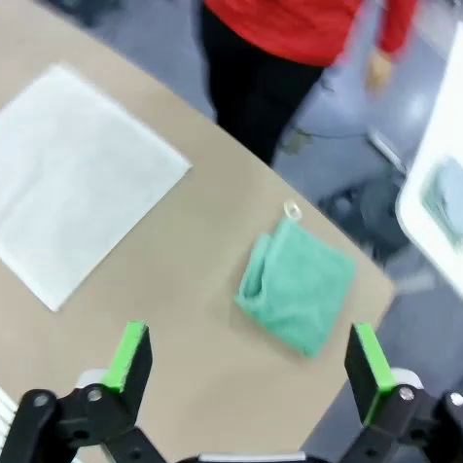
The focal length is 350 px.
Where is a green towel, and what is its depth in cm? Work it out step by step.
Pixel: (297, 279)
Endpoints: (251, 256), (338, 313)
Size in pixels = √((338 - 251)² + (313 - 256)²) = 104 px
Real size ≈ 18.0 cm
Distance from the camera = focal length × real size / size in pixels = 350 × 18.0 / 104 = 60.6 cm
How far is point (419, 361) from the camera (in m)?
1.692
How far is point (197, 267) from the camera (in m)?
0.564
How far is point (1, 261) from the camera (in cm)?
47.4
